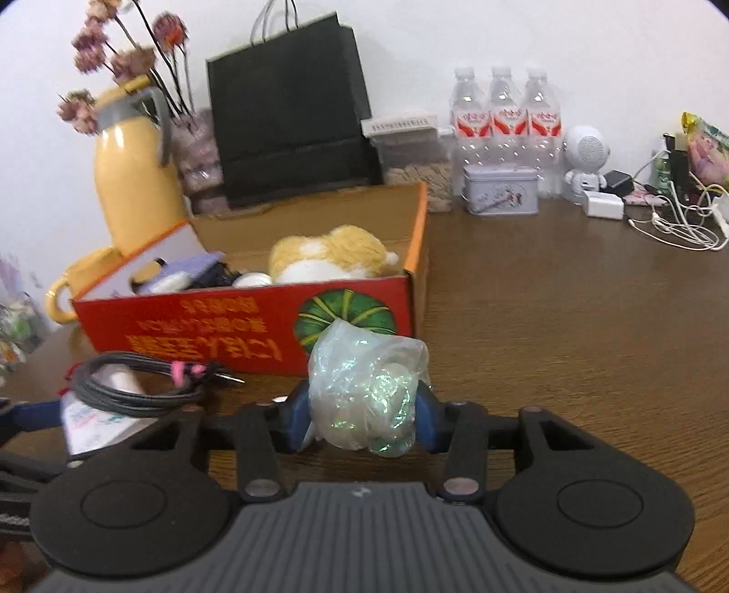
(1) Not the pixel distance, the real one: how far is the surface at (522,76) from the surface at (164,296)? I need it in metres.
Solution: approx 0.600 m
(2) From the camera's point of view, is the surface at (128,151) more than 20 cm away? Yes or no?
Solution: yes
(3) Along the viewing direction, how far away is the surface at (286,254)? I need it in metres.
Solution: It's 0.265 m away.
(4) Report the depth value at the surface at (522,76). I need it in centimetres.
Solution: Close to 43.3 cm.
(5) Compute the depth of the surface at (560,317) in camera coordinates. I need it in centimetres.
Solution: I'd estimate 22.9 cm.
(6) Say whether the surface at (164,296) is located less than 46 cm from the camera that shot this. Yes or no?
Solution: yes
